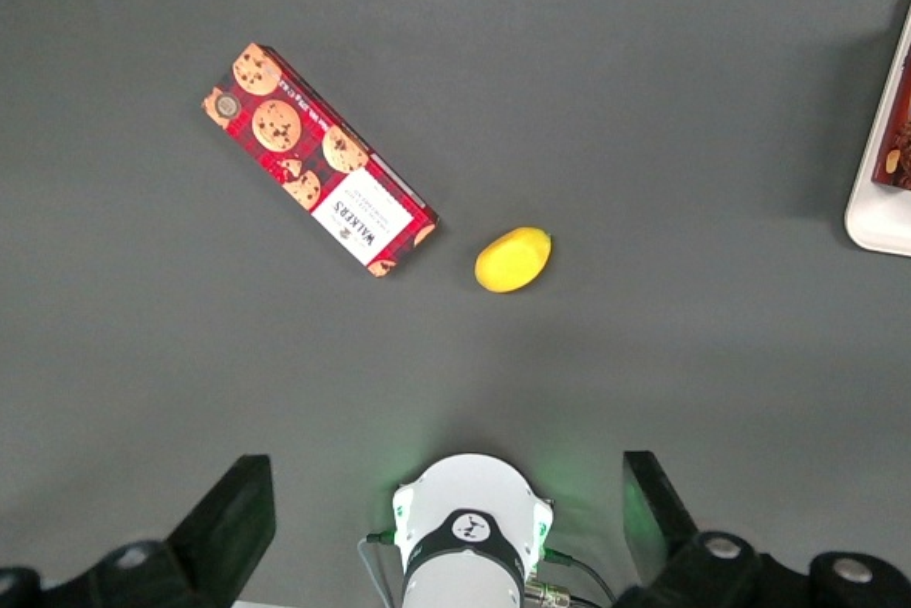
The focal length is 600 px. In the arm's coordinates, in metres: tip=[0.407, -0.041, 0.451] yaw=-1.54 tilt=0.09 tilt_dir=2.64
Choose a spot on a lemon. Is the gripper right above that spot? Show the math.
Lemon: pixel (514, 260)
Going straight down, the gripper lands at: (492, 203)
Offset right in the image ≈ 0.022 m
Offset up in the image ≈ -0.051 m
Image right, in the arm's axes = (cos(yaw), sin(yaw)) = (cos(-1.54), sin(-1.54)) = (0.031, -1.000)
Image up, in the arm's axes = (-sin(yaw), cos(yaw)) = (1.000, 0.031)
Move = offset right * image right + offset up * image up = 0.022 * (0.031, -1.000) + (-0.051) * (1.000, 0.031) = (-0.050, -0.024) m
Target = tip + move = (0.407, -0.041) + (-0.050, -0.024) = (0.357, -0.065) m
Distance to move = sqrt((-0.050)^2 + (-0.024)^2) = 0.055 m
Lined up (within 0.02 m)? 0.055 >= 0.02, so no
